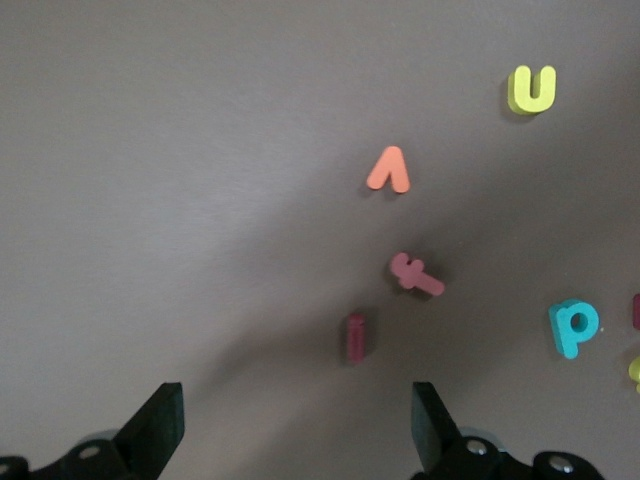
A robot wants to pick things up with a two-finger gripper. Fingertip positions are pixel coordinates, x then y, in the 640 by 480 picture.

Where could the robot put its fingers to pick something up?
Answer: [[328, 338], [380, 337]]

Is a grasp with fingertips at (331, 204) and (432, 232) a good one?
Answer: No

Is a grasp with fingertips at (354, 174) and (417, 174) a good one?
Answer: Yes

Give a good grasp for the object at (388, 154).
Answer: [[340, 166], [434, 178]]

